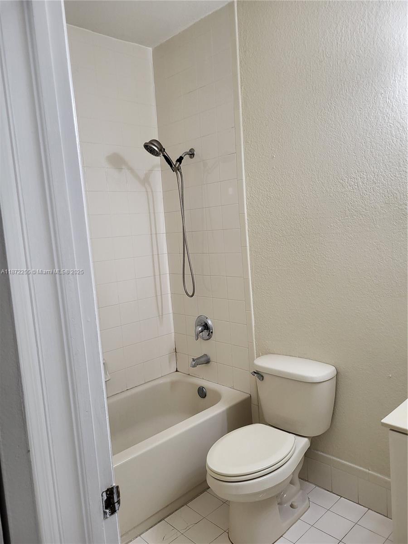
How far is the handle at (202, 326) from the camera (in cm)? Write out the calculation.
Opposite edges: (203, 315), (203, 340)
Physical size: about 17.7 cm
Apparent size = 340 - 315 = 25 px
Focal length: about 410 px
Distance from the camera = focal length * physical size / apparent size = 410 * 17.7 / 25 = 290.3 cm
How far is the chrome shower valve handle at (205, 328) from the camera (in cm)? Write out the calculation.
Opposite edges: (204, 315), (204, 341)
Physical size: about 17.8 cm
Apparent size = 341 - 315 = 26 px
Distance from the camera = focal length * physical size / apparent size = 410 * 17.8 / 26 = 280.7 cm
